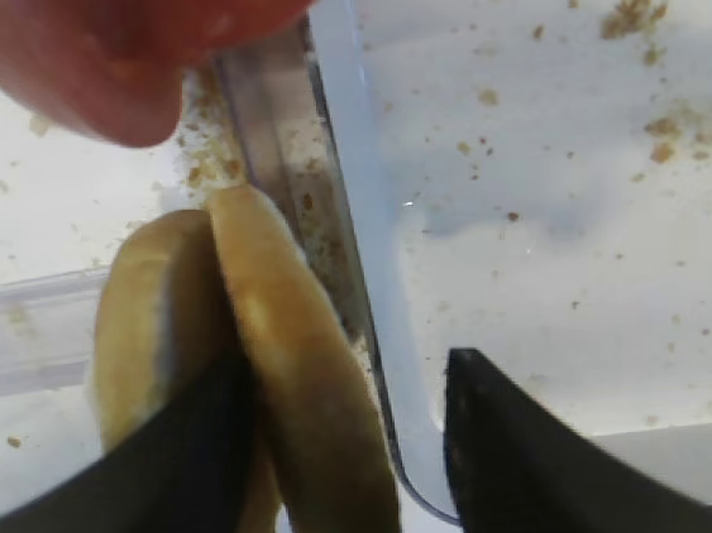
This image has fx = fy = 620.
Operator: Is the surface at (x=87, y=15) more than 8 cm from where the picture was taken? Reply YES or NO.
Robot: YES
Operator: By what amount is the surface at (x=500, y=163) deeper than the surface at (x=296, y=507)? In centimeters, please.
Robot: 6.8 cm
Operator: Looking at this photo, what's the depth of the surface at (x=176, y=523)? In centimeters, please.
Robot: 6.4 cm
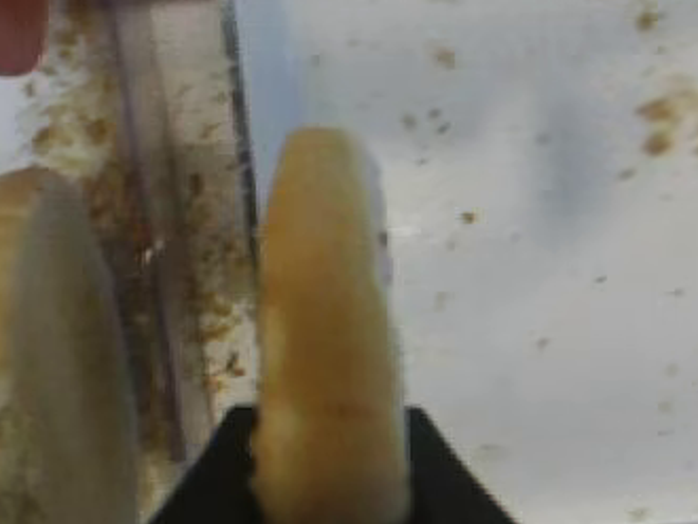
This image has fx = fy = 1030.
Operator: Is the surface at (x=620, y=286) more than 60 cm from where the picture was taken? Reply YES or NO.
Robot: NO
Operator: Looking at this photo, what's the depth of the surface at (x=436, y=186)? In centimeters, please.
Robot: 21.7 cm
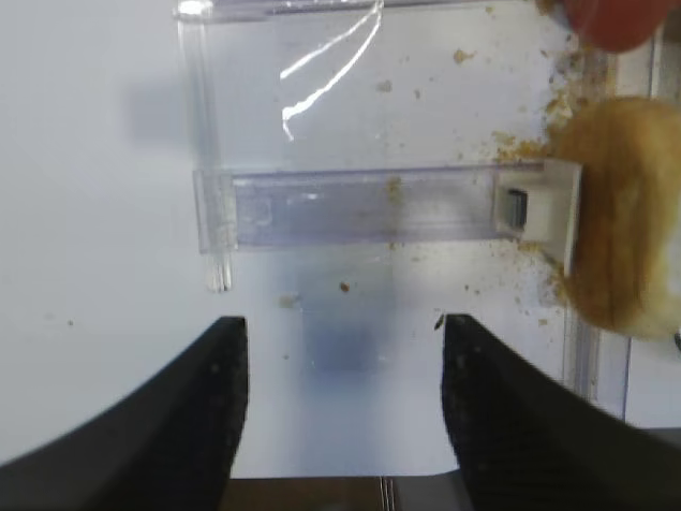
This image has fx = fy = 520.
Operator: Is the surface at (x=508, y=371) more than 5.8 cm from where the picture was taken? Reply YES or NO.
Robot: YES
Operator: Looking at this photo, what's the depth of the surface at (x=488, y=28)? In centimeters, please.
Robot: 21.5 cm
